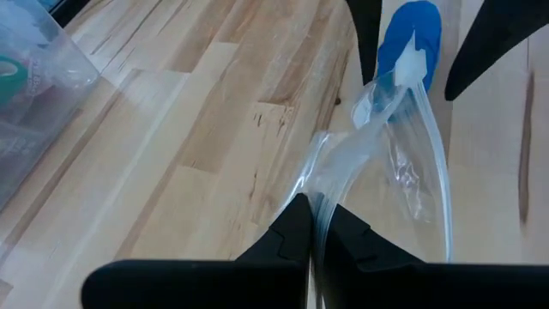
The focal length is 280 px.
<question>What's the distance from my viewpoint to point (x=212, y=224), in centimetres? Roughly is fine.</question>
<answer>It's about 22cm away.</answer>
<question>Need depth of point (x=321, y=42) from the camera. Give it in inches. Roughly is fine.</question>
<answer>Maybe 12in.</answer>
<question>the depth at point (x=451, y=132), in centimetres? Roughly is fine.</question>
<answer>Around 22cm.</answer>
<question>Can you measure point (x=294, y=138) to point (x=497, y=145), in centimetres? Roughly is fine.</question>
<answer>Close to 16cm.</answer>
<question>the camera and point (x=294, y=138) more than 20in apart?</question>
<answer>nope</answer>
